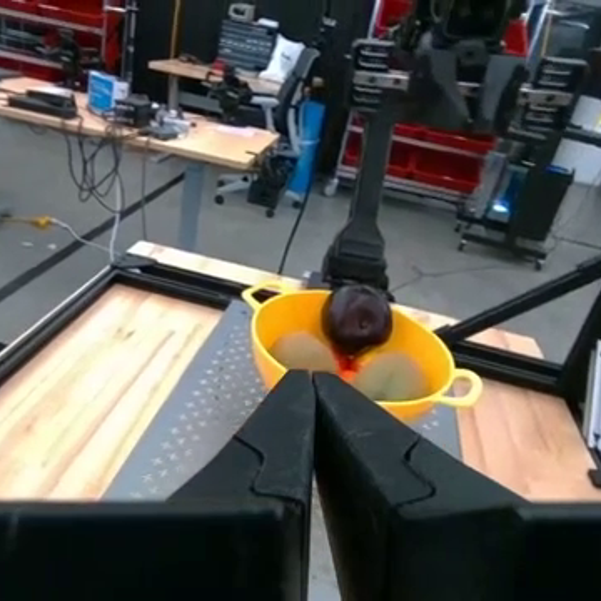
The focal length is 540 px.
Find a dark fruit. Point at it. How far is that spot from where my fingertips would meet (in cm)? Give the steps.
Where the fingertips would meet: pixel (313, 400), depth ≈ 11.0 cm
Dark fruit: pixel (356, 311), depth ≈ 42.3 cm
Ahead = object depth - fingertip depth = 42.3 - 11.0 = 31.3 cm
Right of the fingertips ≈ 6.3 cm
Down from the fingertips ≈ -1.5 cm
Total distance = √(ahead² + right² + down²) = √(31.3² + 6.3² + (-1.5)²) = 32.0 cm
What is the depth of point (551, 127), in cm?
43.8
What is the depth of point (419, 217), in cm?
449.5
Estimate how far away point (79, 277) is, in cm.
265.9
